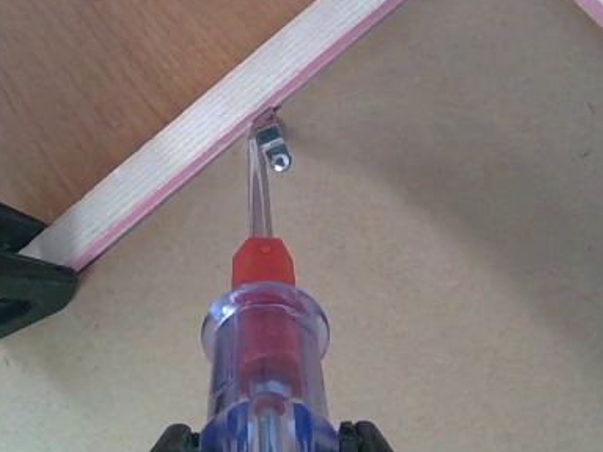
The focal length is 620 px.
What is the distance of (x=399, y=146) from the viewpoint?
0.679 feet

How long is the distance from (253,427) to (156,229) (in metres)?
0.14

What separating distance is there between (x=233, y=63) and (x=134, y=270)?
0.266ft

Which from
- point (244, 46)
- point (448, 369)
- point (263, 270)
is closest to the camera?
point (263, 270)

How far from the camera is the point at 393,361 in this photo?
0.20 m

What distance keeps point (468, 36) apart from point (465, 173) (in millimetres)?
46

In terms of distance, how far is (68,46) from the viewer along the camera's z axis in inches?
8.87

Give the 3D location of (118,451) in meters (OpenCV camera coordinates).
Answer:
(-0.062, 0.077, 0.203)

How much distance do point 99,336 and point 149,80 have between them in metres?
0.09

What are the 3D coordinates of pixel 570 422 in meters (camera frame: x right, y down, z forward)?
(0.082, 0.060, 0.192)

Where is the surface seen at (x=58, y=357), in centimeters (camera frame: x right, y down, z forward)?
(-8.5, 4.6, 21.0)

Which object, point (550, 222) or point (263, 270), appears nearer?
point (263, 270)

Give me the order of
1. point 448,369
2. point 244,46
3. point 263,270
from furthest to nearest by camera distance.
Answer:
1. point 244,46
2. point 448,369
3. point 263,270

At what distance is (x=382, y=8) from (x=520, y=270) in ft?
0.32

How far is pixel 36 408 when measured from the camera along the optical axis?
0.21 m

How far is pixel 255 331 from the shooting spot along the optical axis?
0.11 meters

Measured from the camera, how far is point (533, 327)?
196 mm

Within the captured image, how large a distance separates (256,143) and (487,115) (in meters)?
0.08

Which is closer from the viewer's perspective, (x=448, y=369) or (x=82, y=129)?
(x=448, y=369)

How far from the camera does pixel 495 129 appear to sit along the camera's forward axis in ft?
0.67

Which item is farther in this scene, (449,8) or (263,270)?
(449,8)

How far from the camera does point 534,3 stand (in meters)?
0.21

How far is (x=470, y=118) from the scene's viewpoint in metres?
0.21
